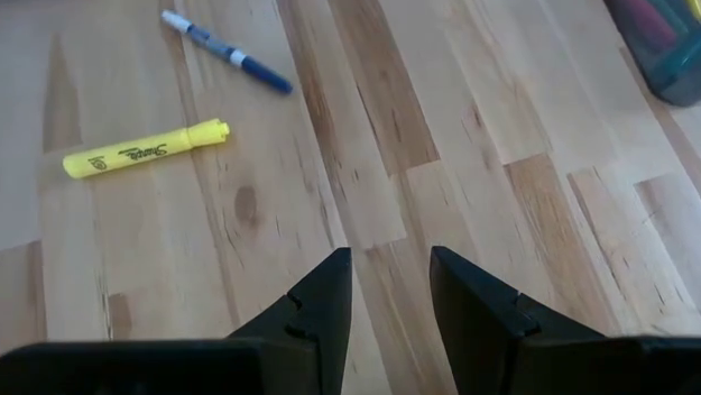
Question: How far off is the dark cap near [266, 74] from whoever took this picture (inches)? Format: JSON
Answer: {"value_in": 11.7}

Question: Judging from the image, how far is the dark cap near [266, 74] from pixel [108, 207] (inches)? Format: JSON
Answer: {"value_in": 6.3}

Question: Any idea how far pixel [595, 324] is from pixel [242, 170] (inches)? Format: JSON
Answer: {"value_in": 11.0}

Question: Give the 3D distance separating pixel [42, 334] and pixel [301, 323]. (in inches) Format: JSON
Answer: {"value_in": 11.7}

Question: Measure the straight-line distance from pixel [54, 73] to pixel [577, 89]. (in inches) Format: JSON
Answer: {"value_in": 17.4}

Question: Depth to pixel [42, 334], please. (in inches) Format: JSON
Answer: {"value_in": 10.2}

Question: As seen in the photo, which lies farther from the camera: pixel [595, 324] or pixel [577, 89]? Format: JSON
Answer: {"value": "pixel [577, 89]"}

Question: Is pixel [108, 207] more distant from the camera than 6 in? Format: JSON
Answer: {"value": true}

